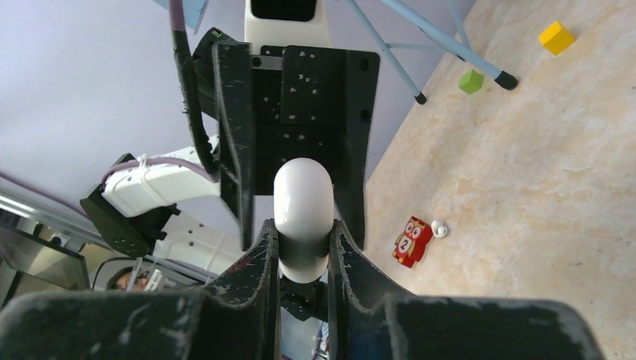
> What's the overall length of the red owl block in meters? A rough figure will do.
Approximately 0.07 meters
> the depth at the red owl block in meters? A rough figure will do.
Approximately 0.47 meters
